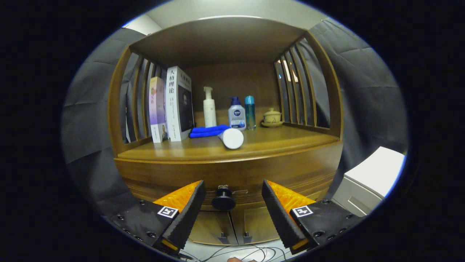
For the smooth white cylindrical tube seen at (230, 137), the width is 0.042 m.
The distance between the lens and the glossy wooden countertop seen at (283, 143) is 0.223 m.
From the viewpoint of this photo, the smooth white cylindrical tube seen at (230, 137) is 0.213 m away.
